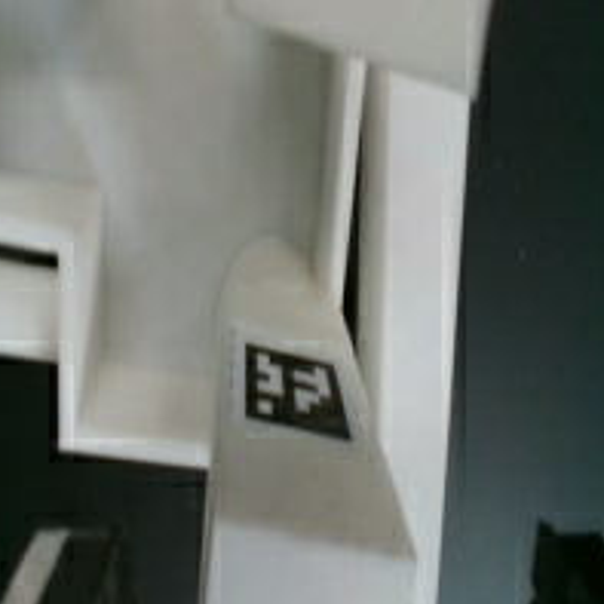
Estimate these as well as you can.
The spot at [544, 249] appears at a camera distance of 163 millimeters.
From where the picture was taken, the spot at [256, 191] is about 147 millimeters away.
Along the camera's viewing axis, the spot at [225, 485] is 82 millimeters out.
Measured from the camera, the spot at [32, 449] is 155 millimeters away.
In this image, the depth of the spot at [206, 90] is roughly 140 millimeters.
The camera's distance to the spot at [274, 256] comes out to 150 millimeters.
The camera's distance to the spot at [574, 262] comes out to 166 millimeters.
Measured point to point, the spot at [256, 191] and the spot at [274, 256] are 13 millimeters apart.
